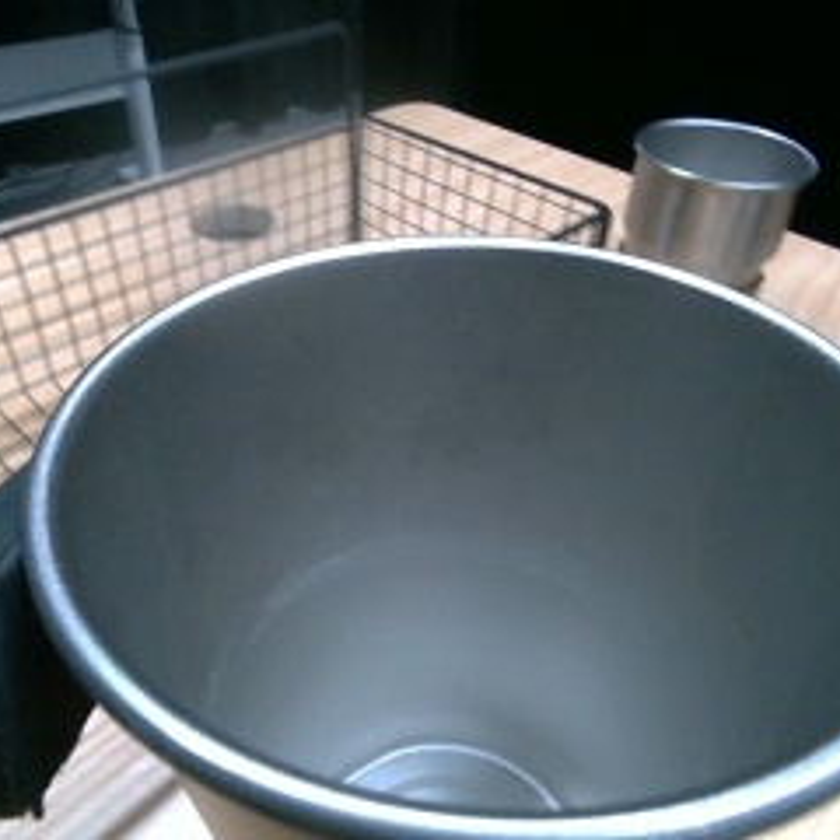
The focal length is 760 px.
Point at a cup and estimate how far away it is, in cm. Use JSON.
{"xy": [729, 215], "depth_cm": 32.0}
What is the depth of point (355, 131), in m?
0.381
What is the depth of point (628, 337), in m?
0.095
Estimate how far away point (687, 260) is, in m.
0.338
